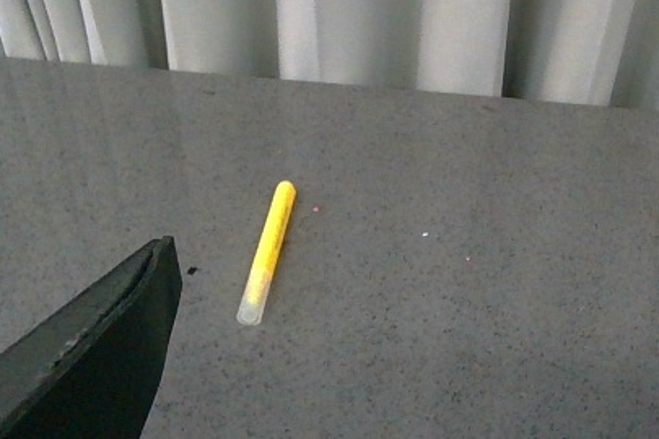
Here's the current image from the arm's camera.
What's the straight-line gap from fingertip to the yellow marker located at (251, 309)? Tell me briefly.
Approximately 33.1 cm.
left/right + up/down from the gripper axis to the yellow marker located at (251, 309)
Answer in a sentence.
Move 8.6 cm to the left and 23.3 cm down.
